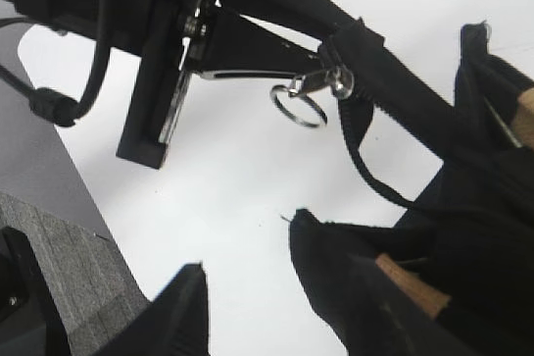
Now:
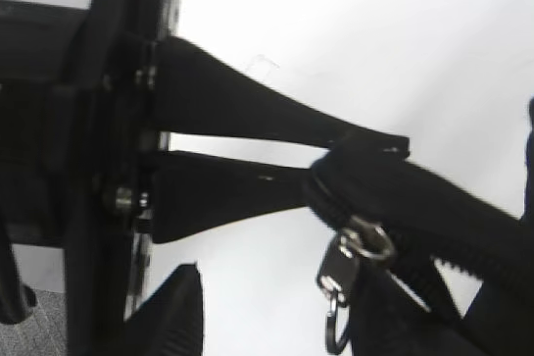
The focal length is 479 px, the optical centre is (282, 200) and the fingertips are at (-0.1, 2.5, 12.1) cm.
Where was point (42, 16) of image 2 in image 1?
out of view
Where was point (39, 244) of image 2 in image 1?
[124, 50]
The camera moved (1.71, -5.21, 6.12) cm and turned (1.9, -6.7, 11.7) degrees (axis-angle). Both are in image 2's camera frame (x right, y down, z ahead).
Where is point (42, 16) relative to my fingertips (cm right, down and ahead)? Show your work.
In image 1: out of view, so can't triangulate
Depth ≈ 12.4 cm
Right of the camera = (x - centre x) · depth / focal length = (42 - 282) · 12.4 / 479 = -6.2 cm
Down from the camera = (y - centre y) · depth / focal length = (16 - 200) · 12.4 / 479 = -4.8 cm
From the fingertips = (right, down, depth) - fingertips = (-6.2, -4.8, 12.4) - (-0.1, 2.5, 12.1) = (-6.1, -7.3, 0.3) cm
Between the fingers? no
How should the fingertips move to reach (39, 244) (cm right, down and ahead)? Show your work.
In image 1: (124, 50)
Lens distortion: small
Corrected for the turn = (124, 50) rotated by (-1.9, 6.7, -11.7) degrees = (161, 100)
Parallax in y = 100 - 244 = -144 px
Pixels from centre = 100 - 200 = -100 px
Depth = (focal length · move down - pixels from centre · move ahead) / parallax = (479 · (-5.21) - (-100) · 6.12) / (-144) = (-2495.59 - (-612)) / (-144) = -1883.59 / (-144) = 13.1 cm
Right of the camera = (x - centre x) · depth / focal length = (39 - 282) · 13.1 / 479 = -6.6 cm
Down from the camera = (y - centre y) · depth / focal length = (244 - 200) · 13.1 / 479 = 1.2 cm
From the fingertips = (right, down, depth) - fingertips = (-6.6, 1.2, 13.1) - (-0.1, 2.5, 12.1) = (-6.5, -1.3, 1.0) cm
Between the fingers? no
